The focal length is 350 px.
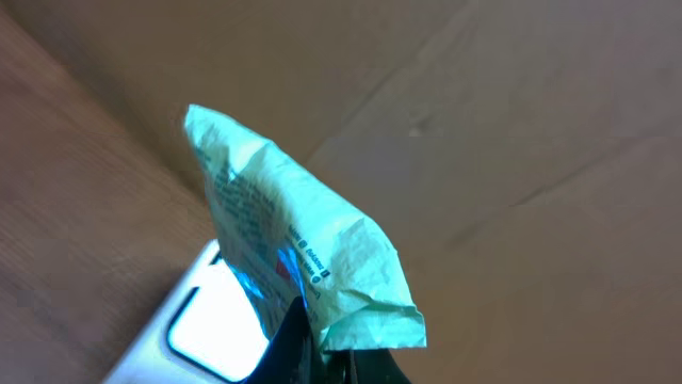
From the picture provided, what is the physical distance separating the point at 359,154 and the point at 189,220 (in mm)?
186

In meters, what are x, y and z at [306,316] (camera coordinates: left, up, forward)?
(0.007, -0.030, 0.082)

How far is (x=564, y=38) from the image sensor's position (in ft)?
0.706

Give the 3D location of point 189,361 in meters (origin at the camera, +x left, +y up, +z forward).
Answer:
(0.093, -0.106, 0.213)

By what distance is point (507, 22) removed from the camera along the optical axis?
222 mm

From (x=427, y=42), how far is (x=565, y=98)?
3.92 inches

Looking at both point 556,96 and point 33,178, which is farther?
point 33,178

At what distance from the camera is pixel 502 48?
229 millimetres

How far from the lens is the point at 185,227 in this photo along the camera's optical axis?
34.0 cm

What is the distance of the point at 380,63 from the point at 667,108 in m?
0.184

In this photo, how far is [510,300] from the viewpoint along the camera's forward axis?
0.305 m

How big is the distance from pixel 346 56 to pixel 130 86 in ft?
0.788

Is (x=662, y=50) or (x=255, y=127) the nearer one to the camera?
(x=662, y=50)

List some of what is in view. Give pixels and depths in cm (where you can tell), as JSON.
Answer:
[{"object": "white scanner", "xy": [197, 324], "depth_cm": 22.4}, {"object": "pale green packet", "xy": [299, 256]}]

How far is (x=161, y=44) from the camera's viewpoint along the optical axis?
323 millimetres

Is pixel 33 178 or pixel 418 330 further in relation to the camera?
pixel 33 178

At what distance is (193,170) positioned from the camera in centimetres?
37.5

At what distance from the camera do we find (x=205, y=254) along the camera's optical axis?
24.4cm
